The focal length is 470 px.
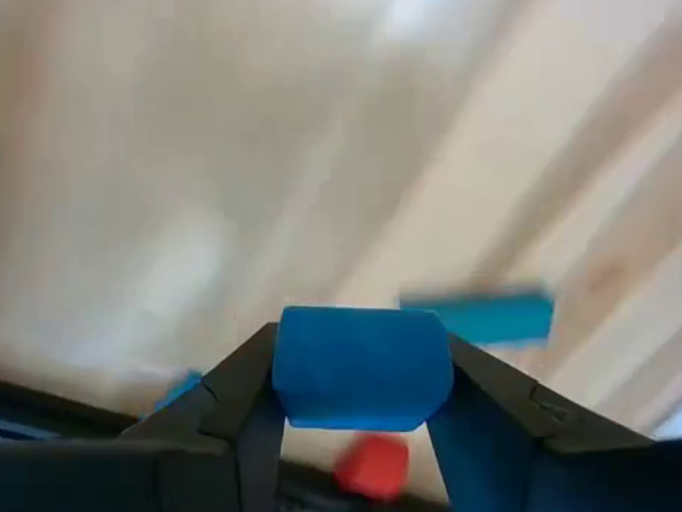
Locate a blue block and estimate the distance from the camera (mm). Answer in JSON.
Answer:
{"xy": [361, 368], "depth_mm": 79}

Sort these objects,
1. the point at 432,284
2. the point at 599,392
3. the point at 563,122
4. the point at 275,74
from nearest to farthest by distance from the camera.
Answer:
the point at 275,74, the point at 563,122, the point at 432,284, the point at 599,392

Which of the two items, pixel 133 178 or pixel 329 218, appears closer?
pixel 133 178

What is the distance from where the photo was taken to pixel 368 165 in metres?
0.197

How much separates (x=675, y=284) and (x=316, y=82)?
21.2 cm

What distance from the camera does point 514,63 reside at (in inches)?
7.29

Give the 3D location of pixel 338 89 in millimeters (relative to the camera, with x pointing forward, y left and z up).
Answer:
(181, 1, 64)

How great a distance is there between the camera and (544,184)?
213 mm

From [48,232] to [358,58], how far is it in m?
0.146

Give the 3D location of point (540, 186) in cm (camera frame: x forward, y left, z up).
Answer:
(21.3, -8.7, 3.0)

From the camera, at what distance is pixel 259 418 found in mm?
72

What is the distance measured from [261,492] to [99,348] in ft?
0.602

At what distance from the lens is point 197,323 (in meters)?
0.225

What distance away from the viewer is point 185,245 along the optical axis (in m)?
0.203

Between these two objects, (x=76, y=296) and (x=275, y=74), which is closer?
(x=275, y=74)

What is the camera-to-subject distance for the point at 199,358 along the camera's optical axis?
9.26 inches

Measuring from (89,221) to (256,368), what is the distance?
5.84 inches

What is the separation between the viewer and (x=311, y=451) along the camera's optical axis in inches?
11.08
